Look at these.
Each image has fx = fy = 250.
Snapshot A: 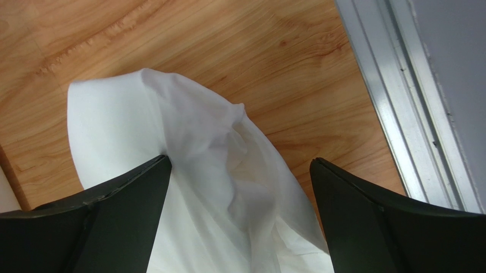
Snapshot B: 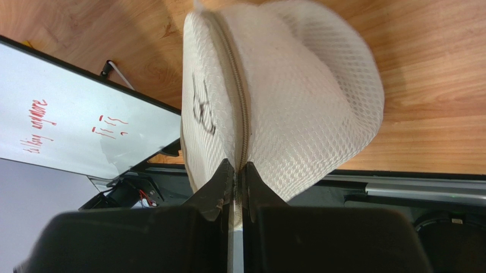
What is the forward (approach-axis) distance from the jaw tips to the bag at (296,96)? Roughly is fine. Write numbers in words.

Four centimetres

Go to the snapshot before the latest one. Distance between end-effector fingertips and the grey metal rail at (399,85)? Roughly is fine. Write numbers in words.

Eleven centimetres

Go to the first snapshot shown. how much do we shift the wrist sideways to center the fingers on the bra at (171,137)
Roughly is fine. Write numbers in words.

Left four centimetres

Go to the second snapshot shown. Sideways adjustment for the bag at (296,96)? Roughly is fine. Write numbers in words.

Right four centimetres

